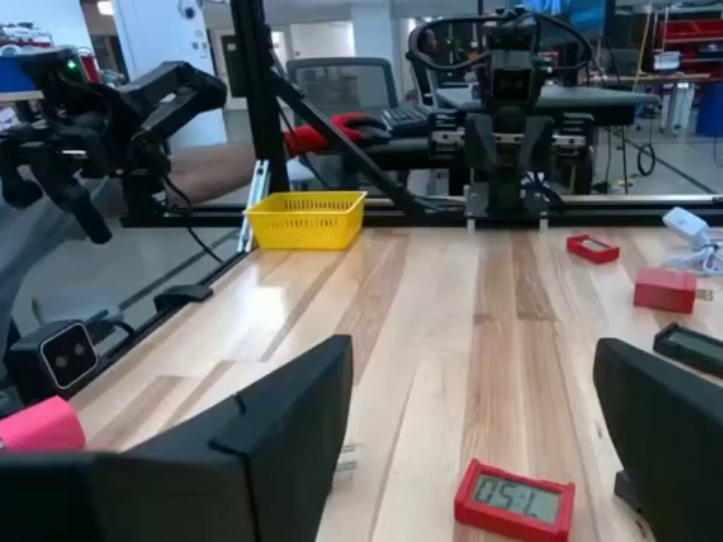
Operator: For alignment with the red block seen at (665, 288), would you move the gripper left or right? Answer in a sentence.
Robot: From the hand's current position, the red block seen at (665, 288) is to the right.
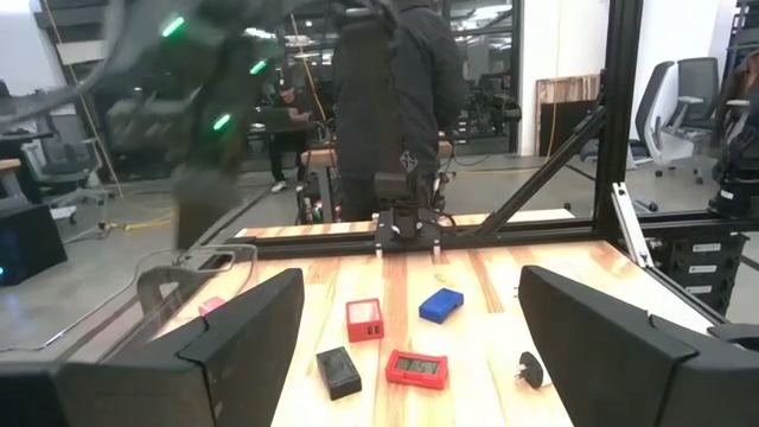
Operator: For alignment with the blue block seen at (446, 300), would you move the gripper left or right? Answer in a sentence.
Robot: From the hand's current position, the blue block seen at (446, 300) is to the right.
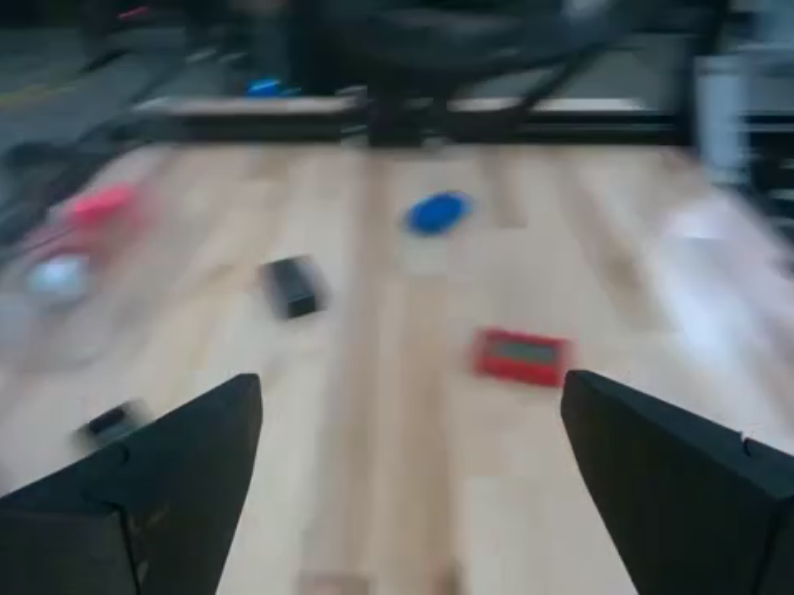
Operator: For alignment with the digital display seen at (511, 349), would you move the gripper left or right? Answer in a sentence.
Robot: From the hand's current position, the digital display seen at (511, 349) is to the right.
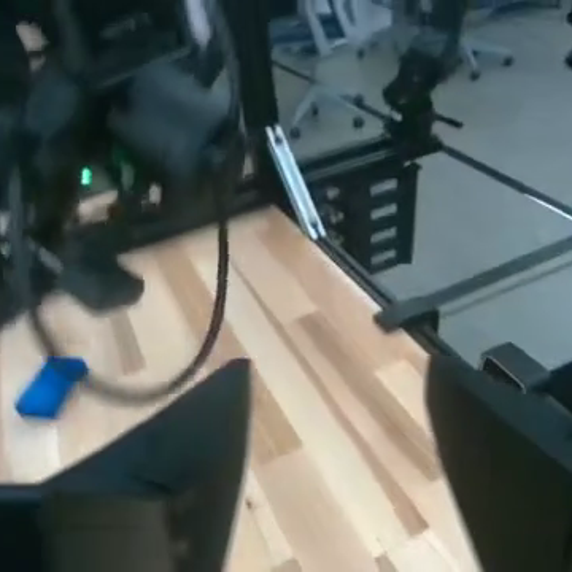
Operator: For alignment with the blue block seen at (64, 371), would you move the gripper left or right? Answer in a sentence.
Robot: From the hand's current position, the blue block seen at (64, 371) is to the left.
